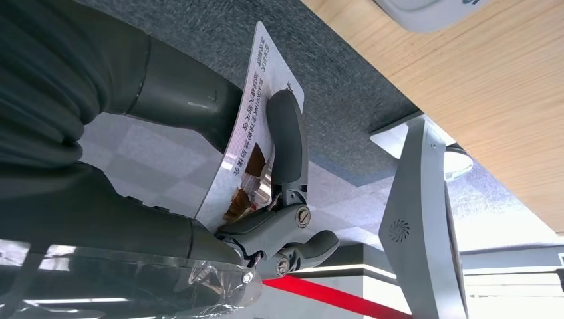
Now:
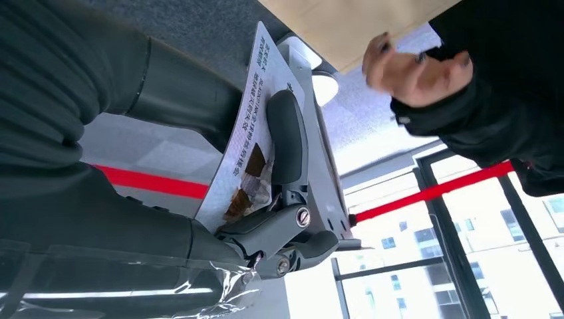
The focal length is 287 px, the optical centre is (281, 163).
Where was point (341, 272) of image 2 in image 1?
out of view
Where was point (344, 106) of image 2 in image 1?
[474, 185]
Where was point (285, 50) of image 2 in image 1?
[419, 126]
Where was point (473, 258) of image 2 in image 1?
out of view
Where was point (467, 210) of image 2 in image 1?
out of view
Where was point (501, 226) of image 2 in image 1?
out of view
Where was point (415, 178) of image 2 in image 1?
[559, 281]
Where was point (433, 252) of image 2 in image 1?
out of view
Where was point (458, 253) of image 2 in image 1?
out of view
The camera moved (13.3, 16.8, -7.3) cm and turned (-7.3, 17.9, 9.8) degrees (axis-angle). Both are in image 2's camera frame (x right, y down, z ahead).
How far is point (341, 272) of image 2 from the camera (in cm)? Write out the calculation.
In image 1: out of view, so can't triangulate
Depth: about 401.0 cm
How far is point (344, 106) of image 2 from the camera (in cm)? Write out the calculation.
In image 1: (474, 185)
Lens distortion: small
With the camera's turn undone = (474, 185) rotated by (7.3, -17.9, -9.8) degrees = (362, 126)
Disparity in y = 126 - 106 = 20 px
Pixels from centre = 126 - 163 = -37 px
Depth = (focal length * move down - pixels from centre * move ahead) / disparity = (287 * 16.8 - (-37) * (-7.3)) / 20 = (4821.6 - 270.1) / 20 = 4551.5 / 20 = 227.6 cm
